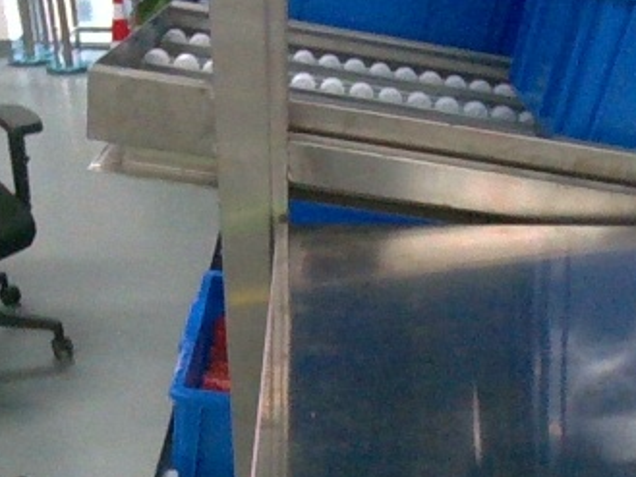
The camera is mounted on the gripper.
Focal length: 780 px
Query: Can you tell how far point (412, 130) is from the camera? Report lengths in mm. Roughly is fine.
Result: Around 785 mm.
Query: Can you tell how far point (358, 209) is from the camera? Report lengths in mm. Roughly is fine.
Result: Around 789 mm.
Query: Can you tell how far point (319, 190) is from the camera? Report lengths in mm. Roughly is fine.
Result: Around 766 mm.
